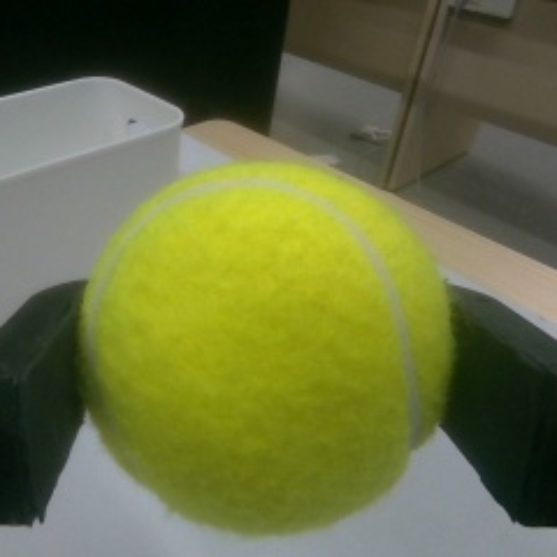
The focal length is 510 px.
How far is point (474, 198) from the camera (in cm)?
184.4
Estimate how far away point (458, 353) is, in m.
0.084
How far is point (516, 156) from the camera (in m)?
2.115
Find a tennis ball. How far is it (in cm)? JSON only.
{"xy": [265, 340], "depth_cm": 6.8}
